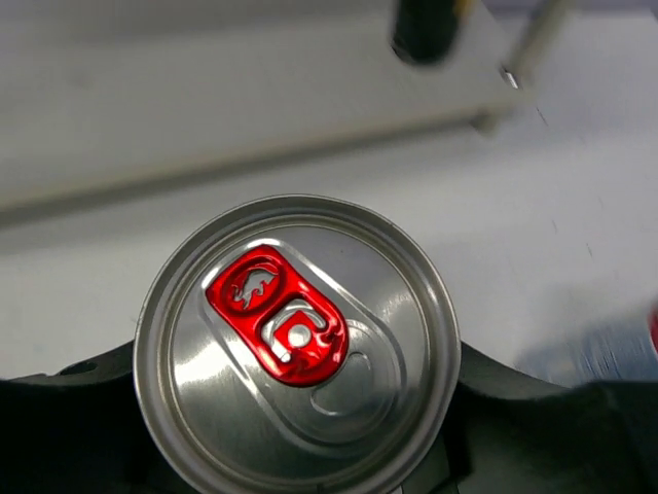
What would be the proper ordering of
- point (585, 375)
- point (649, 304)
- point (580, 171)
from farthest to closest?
point (580, 171), point (649, 304), point (585, 375)

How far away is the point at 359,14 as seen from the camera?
367 mm

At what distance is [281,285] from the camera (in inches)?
3.02

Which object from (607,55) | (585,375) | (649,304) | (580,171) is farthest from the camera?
(607,55)

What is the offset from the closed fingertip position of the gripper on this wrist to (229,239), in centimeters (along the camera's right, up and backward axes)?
(-1.4, 2.0, 6.9)

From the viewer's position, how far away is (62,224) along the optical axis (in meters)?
0.317

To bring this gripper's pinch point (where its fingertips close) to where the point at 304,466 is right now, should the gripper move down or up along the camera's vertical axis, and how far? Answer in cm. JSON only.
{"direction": "down", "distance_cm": 1.9}

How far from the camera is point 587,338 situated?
1.035ft

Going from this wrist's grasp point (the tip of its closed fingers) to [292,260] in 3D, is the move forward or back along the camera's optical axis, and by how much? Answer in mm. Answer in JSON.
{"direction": "back", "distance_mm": 70}

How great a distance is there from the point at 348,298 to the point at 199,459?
0.039 meters

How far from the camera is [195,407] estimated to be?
0.245ft

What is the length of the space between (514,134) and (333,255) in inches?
15.57

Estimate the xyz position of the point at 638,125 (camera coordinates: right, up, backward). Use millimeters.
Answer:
(339, 135, -432)

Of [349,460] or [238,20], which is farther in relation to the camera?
[238,20]

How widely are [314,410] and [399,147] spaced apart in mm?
345

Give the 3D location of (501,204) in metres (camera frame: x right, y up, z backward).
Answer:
(0.159, 0.041, -0.366)

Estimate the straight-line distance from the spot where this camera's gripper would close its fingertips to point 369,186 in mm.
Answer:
228

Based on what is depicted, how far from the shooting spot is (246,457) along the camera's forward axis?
2.76 inches

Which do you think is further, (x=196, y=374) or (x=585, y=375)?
(x=585, y=375)

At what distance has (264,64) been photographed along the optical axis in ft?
1.071

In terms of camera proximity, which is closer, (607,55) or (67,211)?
(67,211)

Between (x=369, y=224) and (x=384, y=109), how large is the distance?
25.6cm

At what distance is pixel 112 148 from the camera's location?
0.275m

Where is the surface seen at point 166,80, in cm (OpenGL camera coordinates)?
(-12.5, 13.0, -30.8)

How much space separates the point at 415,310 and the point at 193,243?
4.6 centimetres

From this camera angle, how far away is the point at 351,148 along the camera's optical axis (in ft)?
1.240

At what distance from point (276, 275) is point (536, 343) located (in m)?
0.296
